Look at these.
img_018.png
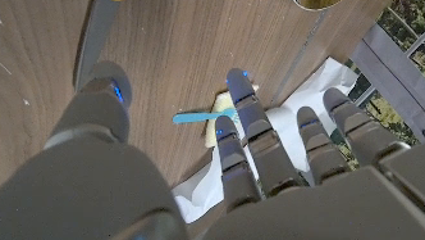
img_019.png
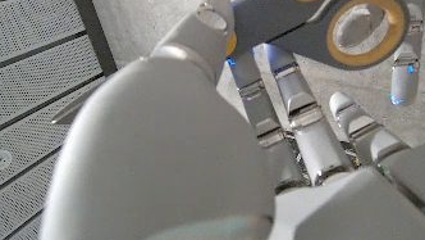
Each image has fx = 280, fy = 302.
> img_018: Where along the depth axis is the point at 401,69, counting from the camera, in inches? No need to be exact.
about 23 inches
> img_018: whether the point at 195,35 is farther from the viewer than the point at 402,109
no
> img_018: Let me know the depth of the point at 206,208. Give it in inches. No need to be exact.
about 24 inches
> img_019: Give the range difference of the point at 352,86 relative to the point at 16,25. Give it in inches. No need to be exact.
about -15 inches
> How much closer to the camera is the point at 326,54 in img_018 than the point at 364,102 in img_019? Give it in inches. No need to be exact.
10 inches
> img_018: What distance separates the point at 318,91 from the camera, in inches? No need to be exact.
about 23 inches
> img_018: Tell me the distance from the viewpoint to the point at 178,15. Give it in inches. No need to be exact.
about 11 inches
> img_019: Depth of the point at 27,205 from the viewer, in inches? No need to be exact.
about 54 inches
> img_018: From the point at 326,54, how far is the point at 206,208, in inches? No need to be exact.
about 15 inches
